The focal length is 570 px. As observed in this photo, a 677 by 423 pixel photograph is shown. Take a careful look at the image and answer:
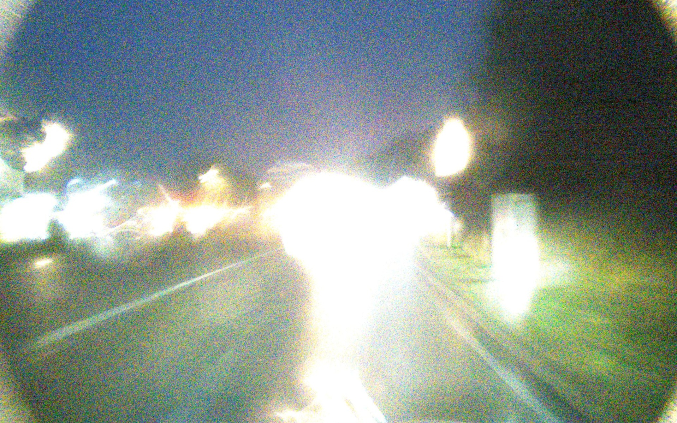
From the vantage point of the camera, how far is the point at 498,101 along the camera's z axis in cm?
1888

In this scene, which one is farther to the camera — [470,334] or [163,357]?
[470,334]

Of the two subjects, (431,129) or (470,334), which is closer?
(470,334)

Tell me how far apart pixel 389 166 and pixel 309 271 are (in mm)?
29440

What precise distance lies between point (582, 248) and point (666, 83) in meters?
3.61

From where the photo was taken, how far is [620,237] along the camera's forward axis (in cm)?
1056

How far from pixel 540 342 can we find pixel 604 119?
9.21 m

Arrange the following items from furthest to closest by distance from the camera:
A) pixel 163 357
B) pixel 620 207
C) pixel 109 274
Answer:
pixel 109 274 > pixel 620 207 > pixel 163 357

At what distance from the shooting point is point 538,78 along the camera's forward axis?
16.7 meters

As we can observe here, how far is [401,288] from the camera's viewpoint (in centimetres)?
1124

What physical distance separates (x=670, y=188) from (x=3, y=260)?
15.8 m

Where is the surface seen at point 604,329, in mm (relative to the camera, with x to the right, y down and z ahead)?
(3074, 1304, 6570)

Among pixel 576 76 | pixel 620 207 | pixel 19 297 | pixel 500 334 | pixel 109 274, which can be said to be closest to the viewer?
pixel 500 334

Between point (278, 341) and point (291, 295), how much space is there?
335cm

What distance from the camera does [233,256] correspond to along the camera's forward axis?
17.9m

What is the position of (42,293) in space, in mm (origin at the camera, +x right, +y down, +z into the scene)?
(-4937, 1311, 9562)

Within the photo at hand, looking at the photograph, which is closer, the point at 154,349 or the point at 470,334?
the point at 154,349

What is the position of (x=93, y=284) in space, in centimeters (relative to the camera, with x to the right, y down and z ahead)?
(-469, 133, 1097)

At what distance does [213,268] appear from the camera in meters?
14.0

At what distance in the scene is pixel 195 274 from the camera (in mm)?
12686

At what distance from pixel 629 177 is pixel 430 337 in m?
7.50

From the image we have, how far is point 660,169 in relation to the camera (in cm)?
1166

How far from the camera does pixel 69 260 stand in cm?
1553
